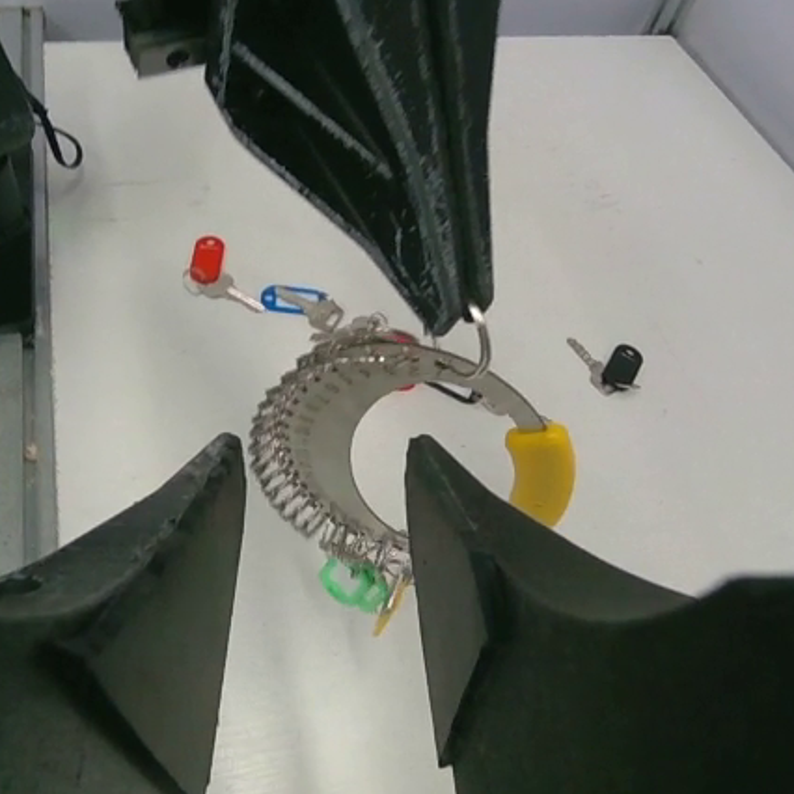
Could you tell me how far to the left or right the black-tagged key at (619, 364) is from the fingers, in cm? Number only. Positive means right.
21.0
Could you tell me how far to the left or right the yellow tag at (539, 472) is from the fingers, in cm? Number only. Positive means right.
5.9
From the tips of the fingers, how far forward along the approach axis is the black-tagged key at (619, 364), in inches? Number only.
10.0
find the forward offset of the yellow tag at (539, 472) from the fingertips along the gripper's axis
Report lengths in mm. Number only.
24
